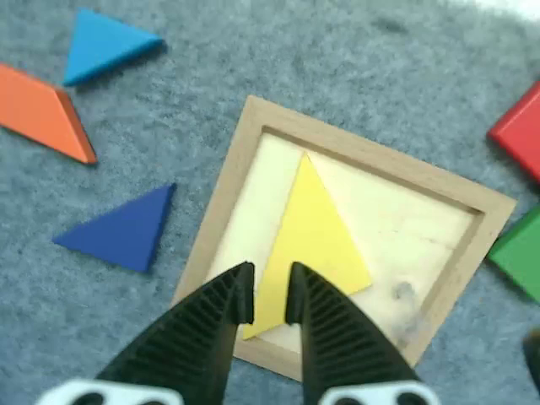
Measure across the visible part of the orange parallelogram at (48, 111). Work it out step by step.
Physical size ≈ 2.5 cm
Edges: (35, 141), (59, 88)
Size in the image = √((59 − 35)² + (141 − 88)²) = 58 px
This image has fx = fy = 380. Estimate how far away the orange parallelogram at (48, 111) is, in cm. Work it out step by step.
Distance from the camera = focal length × physical size ÷ size in the image = 380 × 2.5 ÷ 58 = 16.4 cm
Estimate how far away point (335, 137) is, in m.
0.158
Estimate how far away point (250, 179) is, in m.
0.167
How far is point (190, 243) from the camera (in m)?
0.184
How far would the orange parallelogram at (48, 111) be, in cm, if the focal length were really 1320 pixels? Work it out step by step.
Distance from the camera = focal length × physical size ÷ size in the image = 1320 × 2.5 ÷ 58 = 56.9 cm
